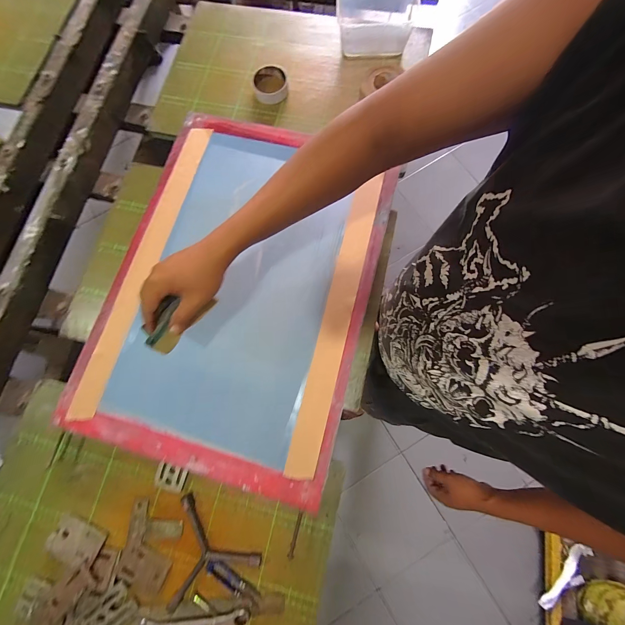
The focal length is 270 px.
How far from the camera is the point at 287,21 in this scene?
0.67m

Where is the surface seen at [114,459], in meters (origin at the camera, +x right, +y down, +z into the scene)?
(-0.352, 0.260, 0.484)

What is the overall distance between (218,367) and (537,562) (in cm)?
163.4

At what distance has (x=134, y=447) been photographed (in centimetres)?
45.2

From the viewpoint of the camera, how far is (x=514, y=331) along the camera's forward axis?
0.717 ft

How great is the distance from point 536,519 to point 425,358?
330mm

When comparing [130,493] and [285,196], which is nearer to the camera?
[285,196]

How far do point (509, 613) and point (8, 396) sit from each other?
1.82m

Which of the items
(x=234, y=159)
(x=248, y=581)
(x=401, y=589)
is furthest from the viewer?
(x=401, y=589)

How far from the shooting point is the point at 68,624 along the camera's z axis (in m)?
0.42

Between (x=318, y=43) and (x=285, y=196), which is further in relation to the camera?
(x=318, y=43)

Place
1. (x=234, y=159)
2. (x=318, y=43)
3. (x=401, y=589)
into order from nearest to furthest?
(x=234, y=159), (x=318, y=43), (x=401, y=589)

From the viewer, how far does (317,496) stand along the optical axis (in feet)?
1.38

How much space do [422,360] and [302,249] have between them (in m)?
0.30

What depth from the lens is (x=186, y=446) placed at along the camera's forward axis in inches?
17.72

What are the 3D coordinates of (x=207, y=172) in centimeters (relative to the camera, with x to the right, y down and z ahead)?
(-21.3, -28.3, 55.2)

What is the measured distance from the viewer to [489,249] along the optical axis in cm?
24.1

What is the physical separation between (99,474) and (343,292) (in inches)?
21.02

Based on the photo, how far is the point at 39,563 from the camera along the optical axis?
1.450 feet

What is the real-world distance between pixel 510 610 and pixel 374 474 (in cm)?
69.7

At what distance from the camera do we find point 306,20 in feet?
2.17

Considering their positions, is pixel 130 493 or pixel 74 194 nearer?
pixel 130 493

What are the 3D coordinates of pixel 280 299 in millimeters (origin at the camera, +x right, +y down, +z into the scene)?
(-59, -23, 499)
